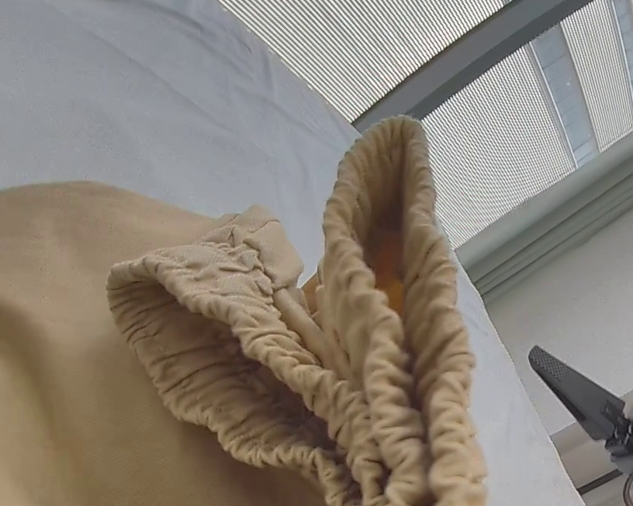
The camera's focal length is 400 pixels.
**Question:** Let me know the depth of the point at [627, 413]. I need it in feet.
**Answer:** ~0.6 feet

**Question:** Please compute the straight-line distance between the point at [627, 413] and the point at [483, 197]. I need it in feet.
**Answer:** ~5.2 feet

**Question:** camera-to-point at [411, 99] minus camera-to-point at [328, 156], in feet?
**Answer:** ~1.7 feet

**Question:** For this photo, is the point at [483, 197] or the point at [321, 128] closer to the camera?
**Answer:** the point at [321, 128]

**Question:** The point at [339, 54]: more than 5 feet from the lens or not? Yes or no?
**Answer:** no

